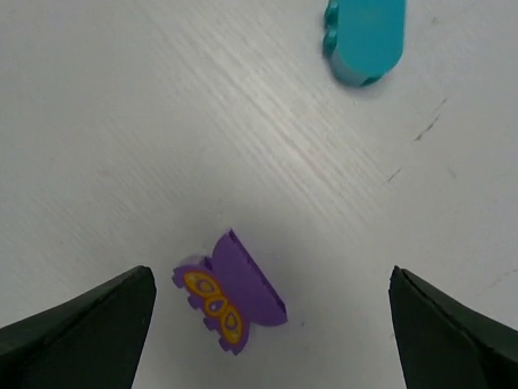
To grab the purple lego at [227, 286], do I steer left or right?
left
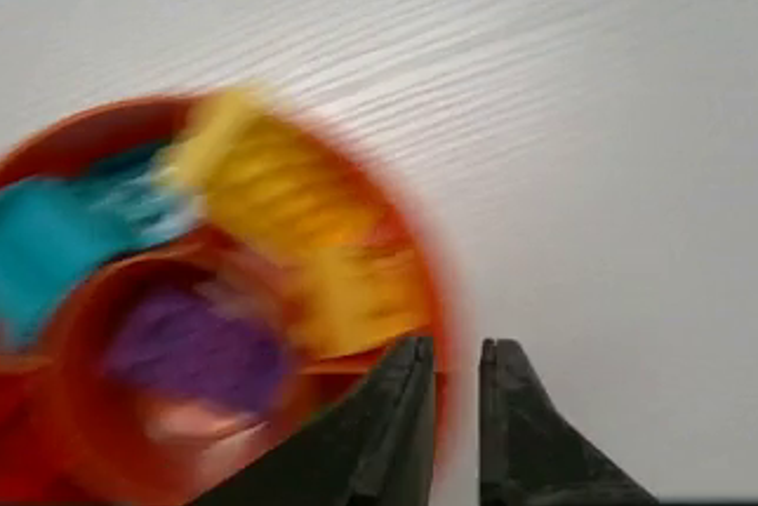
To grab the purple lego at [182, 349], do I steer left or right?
left
